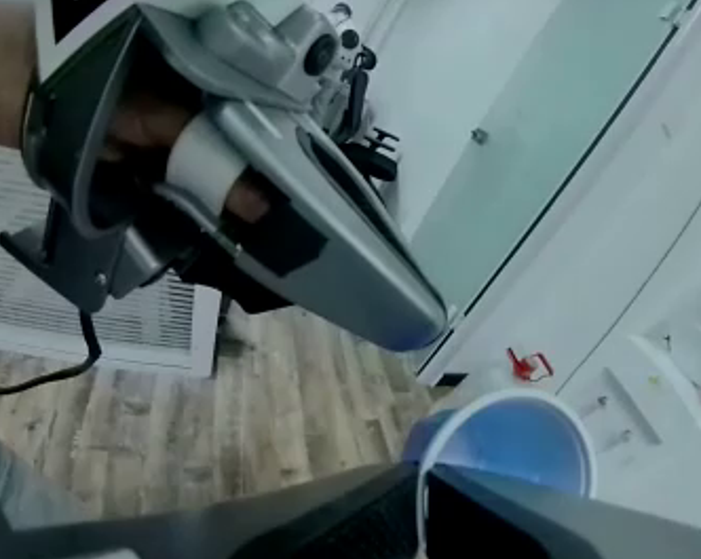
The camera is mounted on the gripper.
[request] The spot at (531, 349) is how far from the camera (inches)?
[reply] The spot at (531, 349) sits about 44.9in away.
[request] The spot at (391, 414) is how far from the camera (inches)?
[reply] The spot at (391, 414) sits about 47.3in away.
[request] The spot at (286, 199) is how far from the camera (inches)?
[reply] The spot at (286, 199) sits about 3.5in away.
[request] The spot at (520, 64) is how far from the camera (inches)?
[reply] The spot at (520, 64) sits about 54.5in away.
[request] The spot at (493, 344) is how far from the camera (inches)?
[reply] The spot at (493, 344) sits about 49.6in away.
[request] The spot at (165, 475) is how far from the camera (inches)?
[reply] The spot at (165, 475) sits about 30.1in away.
